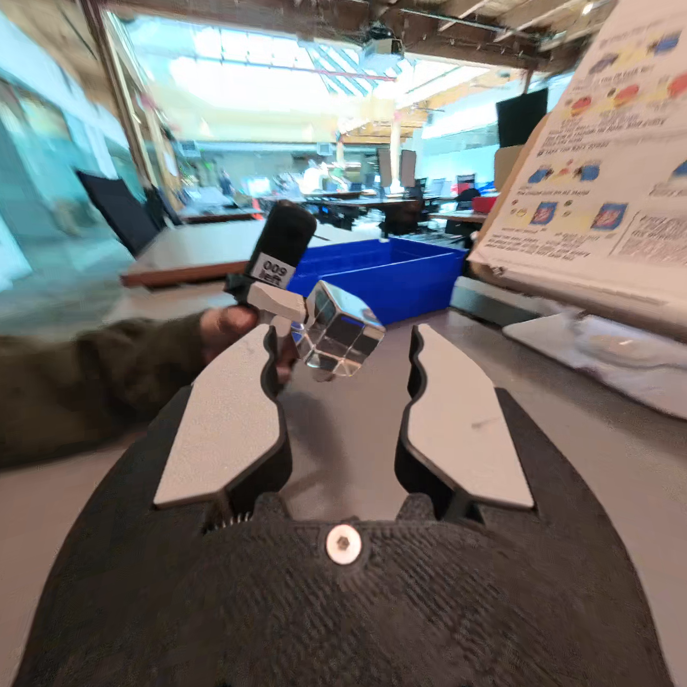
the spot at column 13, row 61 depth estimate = 3.63m
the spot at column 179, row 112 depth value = 4.95m
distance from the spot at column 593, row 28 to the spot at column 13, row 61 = 8.20m
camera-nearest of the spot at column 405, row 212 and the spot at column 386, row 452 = The spot at column 386, row 452
